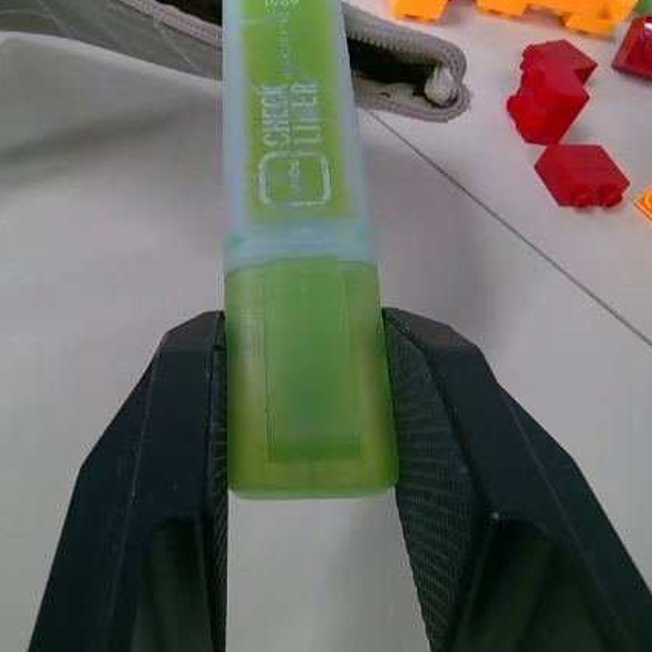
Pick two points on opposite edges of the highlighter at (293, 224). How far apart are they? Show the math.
Real size ≈ 2.3 cm
Edge pixels: (228, 226), (369, 223)
Size in the image = √((369 - 228)² + (226 - 223)²) = 141 px
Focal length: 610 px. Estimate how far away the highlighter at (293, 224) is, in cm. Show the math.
Distance from the camera = focal length · real size / size in the image = 610 · 2.3 / 141 = 10.0 cm
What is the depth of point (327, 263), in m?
0.092
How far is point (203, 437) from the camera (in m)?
0.064
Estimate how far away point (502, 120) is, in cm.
31.5
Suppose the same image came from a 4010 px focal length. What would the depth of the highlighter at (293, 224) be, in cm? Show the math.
Distance from the camera = focal length · real size / size in the image = 4010 · 2.3 / 141 = 65.4 cm
